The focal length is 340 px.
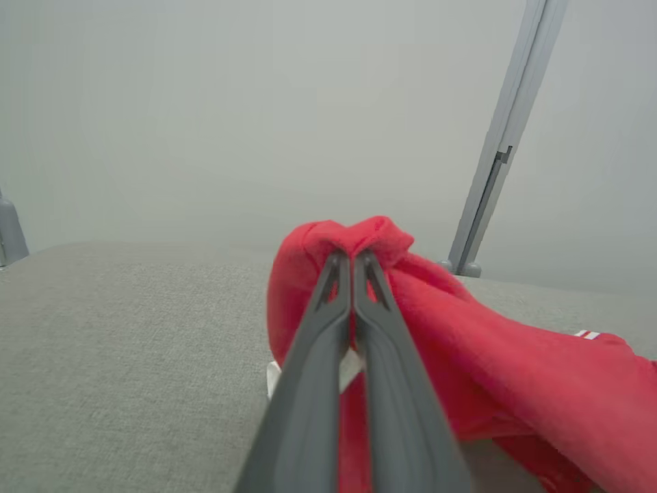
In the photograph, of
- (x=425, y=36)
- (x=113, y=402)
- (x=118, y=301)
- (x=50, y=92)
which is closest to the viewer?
(x=113, y=402)

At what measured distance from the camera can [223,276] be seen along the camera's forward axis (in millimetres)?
373

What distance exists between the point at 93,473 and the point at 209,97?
57.2cm

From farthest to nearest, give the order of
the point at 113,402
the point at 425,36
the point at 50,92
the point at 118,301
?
the point at 50,92 > the point at 425,36 > the point at 118,301 > the point at 113,402

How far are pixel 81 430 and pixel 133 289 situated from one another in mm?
152

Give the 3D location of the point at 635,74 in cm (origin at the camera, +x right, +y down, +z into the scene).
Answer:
(54.3, -30.6, 52.1)

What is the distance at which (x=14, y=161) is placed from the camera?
2.280ft

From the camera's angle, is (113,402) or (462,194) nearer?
(113,402)

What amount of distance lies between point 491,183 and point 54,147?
85.4 centimetres

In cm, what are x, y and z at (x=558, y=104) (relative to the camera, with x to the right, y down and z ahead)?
(41.8, -25.9, 56.2)

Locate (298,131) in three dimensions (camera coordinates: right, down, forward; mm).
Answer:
(-53, -210, 618)

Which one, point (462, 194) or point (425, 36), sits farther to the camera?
point (462, 194)

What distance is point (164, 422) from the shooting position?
0.709 ft

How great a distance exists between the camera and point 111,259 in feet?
1.280

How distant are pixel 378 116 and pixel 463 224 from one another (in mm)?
283

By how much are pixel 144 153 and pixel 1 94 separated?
27.2 centimetres

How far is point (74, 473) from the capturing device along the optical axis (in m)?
0.187

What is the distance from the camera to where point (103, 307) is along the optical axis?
310 millimetres

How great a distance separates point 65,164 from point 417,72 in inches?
27.36

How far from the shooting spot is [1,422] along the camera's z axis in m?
0.209

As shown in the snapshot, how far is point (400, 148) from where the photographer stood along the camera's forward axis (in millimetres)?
618

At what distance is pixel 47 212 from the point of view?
74.5 centimetres
